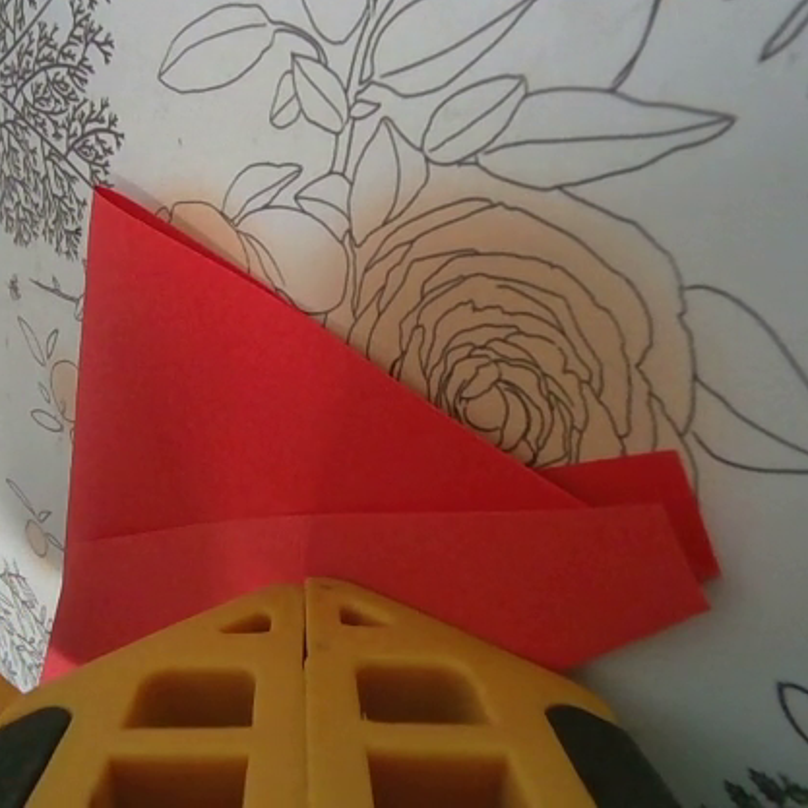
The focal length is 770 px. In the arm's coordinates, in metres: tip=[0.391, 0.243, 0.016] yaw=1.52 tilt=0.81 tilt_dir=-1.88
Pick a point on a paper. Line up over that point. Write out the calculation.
Paper: at (250, 458)
Where the gripper would land: (318, 612)
Gap right in the image ≈ -0.010 m
Gap up in the image ≈ 0.019 m
Image right, in the arm's axes = (cos(yaw), sin(yaw)) = (cos(1.52), sin(1.52)) = (0.051, 0.999)
Image up, in the arm's axes = (-sin(yaw), cos(yaw)) = (-0.999, 0.051)
Move = gap right · image right + gap up · image up = -0.010 · (0.051, 0.999) + 0.019 · (-0.999, 0.051) = (-0.019, -0.009) m
New position = tip + move = (0.391, 0.243) + (-0.019, -0.009) = (0.372, 0.234) m
Distance to move = √((-0.019)² + (-0.009)²) = 0.021 m
Lined up before the move (within 0.02 m)? 0.021 ≥ 0.02, so no
